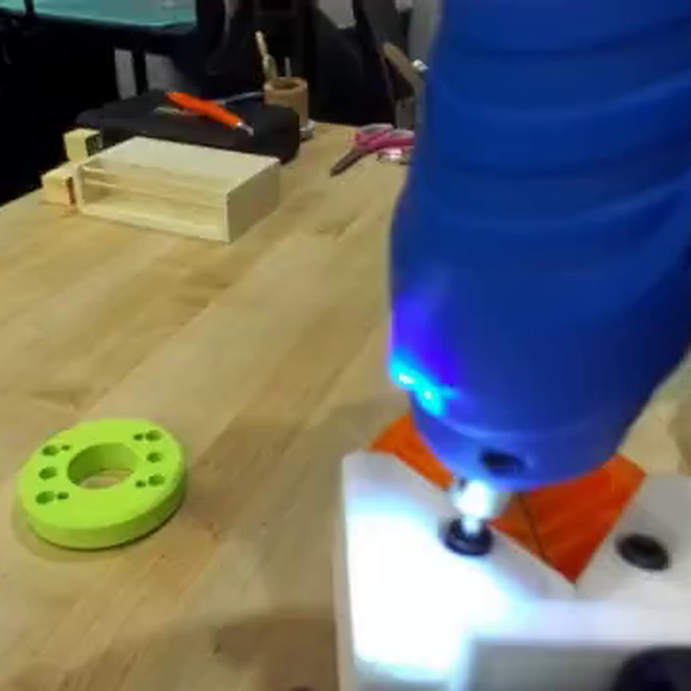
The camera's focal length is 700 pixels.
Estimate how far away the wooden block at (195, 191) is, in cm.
73.5
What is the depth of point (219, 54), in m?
1.494
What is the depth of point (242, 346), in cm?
52.5
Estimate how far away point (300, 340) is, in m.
0.533
